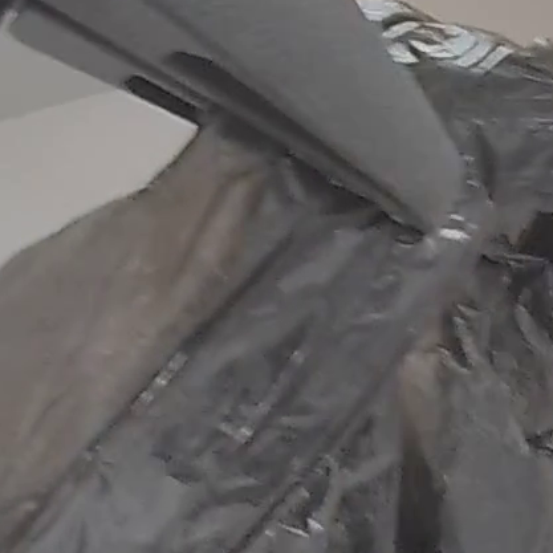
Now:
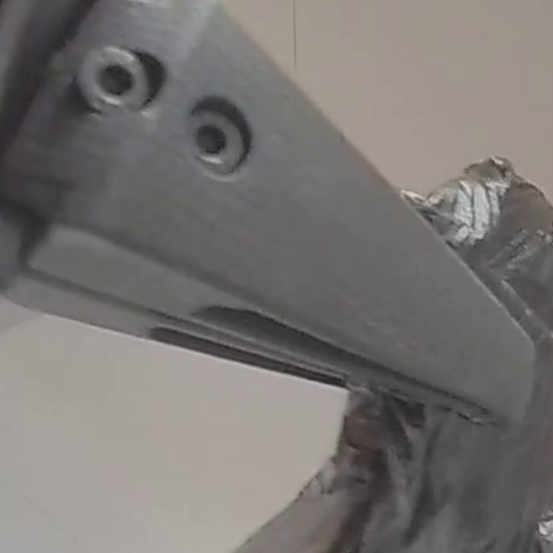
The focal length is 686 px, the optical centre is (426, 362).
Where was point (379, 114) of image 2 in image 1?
out of view
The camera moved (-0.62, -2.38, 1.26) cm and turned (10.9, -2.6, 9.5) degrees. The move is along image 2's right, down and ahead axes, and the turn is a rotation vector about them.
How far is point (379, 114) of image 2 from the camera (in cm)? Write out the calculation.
Same point in image 1: out of view, so can't triangulate
Depth by eye ≈ 69.7 cm
